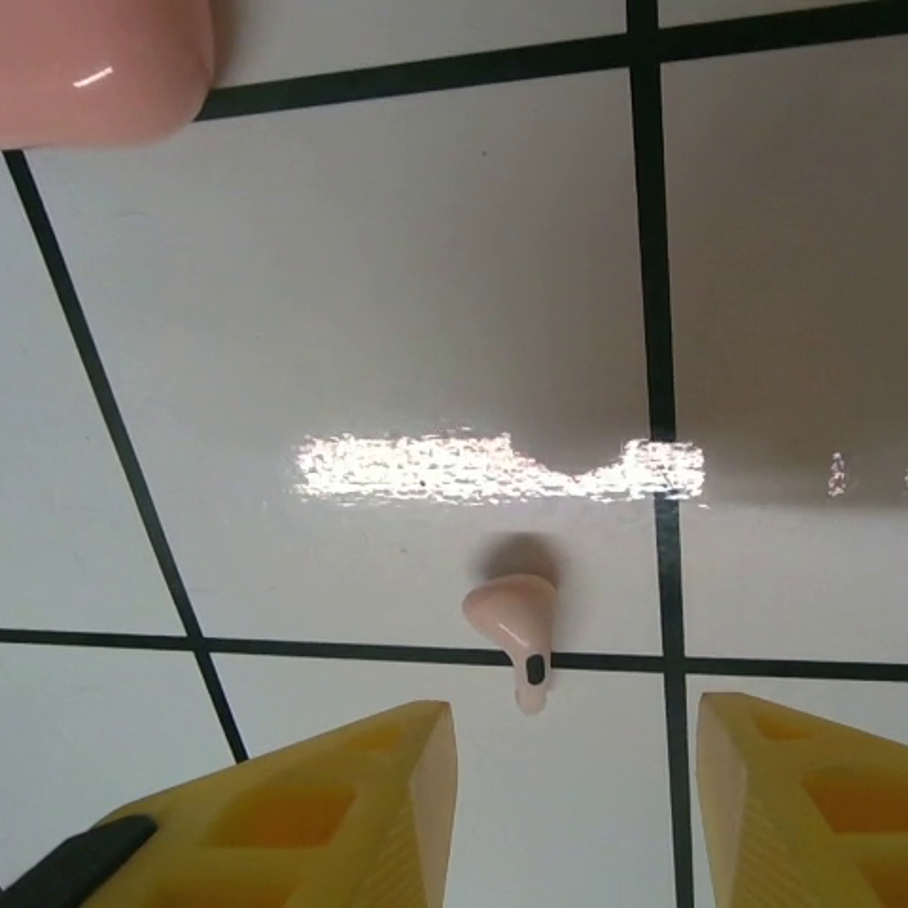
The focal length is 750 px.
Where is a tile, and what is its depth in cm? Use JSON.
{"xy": [341, 297], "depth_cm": 11.7}
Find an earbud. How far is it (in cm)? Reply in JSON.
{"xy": [509, 610], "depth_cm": 12.6}
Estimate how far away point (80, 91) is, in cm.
9.3
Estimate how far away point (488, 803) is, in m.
0.162
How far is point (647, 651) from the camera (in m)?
0.136
